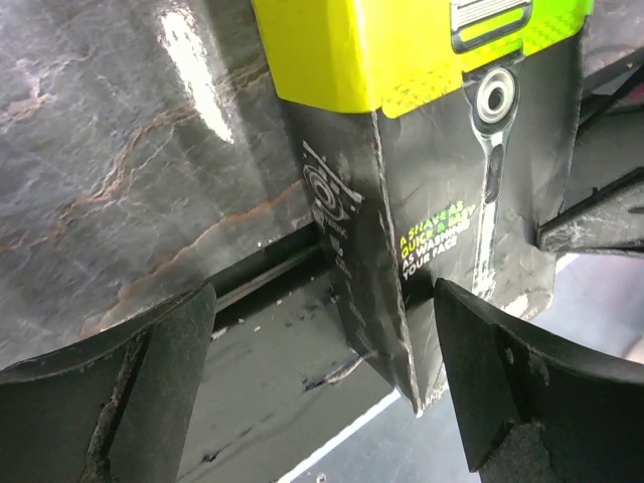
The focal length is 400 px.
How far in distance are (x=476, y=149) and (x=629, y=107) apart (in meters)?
0.093

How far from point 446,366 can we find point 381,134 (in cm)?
8.2

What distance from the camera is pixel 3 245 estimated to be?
0.111 m

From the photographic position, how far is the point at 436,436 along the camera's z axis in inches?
12.62

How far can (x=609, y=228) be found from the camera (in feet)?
0.515

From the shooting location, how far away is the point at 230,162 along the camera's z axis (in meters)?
0.138

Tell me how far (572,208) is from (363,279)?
9.2 cm

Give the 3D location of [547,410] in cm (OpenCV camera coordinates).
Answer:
(4.1, 3.1, 7.2)

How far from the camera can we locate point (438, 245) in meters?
0.137

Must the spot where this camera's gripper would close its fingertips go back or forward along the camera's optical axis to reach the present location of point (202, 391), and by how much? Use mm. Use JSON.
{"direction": "forward", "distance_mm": 20}

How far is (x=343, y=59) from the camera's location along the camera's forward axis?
0.312 ft

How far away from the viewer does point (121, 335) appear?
3.68 inches

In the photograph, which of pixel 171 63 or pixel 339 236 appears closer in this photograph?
pixel 171 63

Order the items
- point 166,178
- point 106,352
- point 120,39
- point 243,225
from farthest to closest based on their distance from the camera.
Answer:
point 243,225, point 166,178, point 120,39, point 106,352

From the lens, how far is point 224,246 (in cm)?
15.0

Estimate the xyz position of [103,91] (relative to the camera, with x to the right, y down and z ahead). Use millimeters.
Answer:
(-63, -43, 109)

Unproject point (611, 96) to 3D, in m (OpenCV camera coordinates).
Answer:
(0.124, -0.064, 0.171)

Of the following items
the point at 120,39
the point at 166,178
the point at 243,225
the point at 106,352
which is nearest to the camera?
the point at 106,352

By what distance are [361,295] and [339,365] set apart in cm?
7.0

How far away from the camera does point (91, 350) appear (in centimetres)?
8.4

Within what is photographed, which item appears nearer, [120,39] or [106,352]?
[106,352]

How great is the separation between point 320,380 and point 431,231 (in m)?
0.115

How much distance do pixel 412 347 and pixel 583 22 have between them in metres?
0.129

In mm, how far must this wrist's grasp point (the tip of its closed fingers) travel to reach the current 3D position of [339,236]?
22

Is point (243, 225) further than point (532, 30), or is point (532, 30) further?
point (243, 225)

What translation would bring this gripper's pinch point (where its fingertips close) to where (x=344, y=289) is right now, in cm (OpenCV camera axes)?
(0.9, 0.2, 2.5)

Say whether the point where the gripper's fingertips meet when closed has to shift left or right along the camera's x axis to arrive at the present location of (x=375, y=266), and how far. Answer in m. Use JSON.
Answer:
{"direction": "right", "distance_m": 0.018}
